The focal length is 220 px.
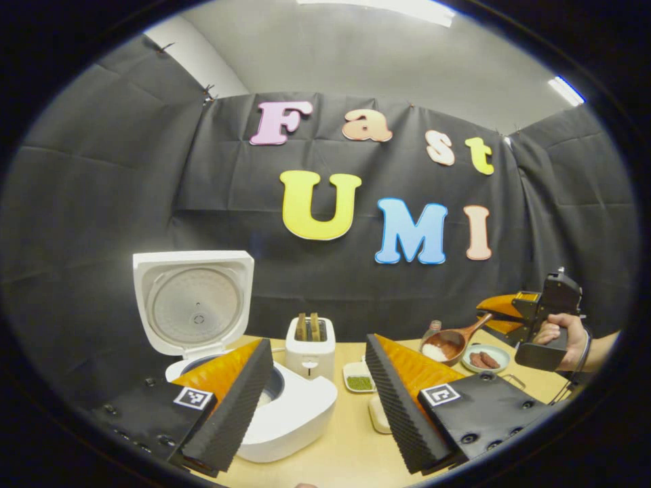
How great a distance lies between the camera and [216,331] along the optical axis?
429 mm

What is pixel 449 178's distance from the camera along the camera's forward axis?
0.95 m

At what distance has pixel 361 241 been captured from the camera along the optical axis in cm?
93.8

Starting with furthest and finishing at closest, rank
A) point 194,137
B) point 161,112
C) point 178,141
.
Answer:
point 194,137 > point 178,141 > point 161,112

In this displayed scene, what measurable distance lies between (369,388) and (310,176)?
0.96m

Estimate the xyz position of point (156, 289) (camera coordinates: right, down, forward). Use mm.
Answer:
(-298, 89, 288)

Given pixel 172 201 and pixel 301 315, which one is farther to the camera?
pixel 172 201

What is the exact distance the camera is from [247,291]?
47.0 centimetres

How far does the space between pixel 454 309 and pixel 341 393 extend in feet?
2.52

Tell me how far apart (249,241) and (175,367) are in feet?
2.21

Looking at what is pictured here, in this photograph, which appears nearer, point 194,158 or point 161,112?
point 161,112

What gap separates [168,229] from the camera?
0.81 metres

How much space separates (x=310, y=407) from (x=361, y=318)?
0.71 meters

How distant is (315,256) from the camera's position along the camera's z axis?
928mm

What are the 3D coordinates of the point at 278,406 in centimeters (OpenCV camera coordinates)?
(-7.3, 30.0, 25.0)

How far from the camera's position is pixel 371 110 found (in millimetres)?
962

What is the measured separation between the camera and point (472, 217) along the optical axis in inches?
36.91

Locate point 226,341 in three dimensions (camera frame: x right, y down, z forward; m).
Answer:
(-0.244, 0.276, 0.444)

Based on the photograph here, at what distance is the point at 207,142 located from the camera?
897mm

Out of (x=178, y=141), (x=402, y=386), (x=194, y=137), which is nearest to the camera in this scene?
(x=402, y=386)

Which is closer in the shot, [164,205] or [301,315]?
[301,315]

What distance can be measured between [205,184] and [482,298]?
157.6 centimetres

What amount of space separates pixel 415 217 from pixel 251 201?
75.3 cm
